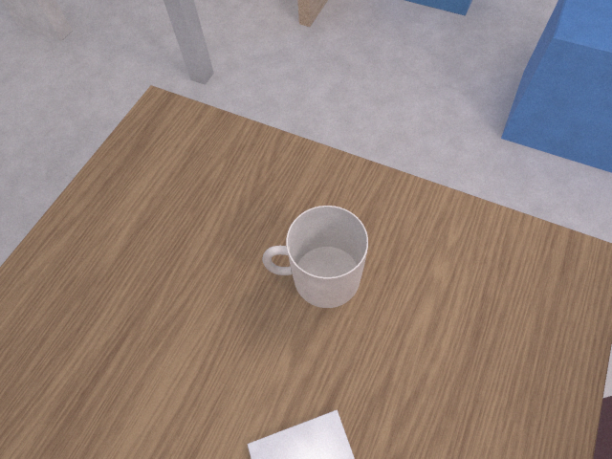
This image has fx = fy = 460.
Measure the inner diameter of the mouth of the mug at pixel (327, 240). Around 8 centimetres
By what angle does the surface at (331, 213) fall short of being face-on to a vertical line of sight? Around 90 degrees
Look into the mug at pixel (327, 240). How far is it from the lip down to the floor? Around 9 centimetres
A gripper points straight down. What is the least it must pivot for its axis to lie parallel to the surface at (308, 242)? Around 2 degrees
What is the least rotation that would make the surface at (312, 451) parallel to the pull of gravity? Around 90 degrees
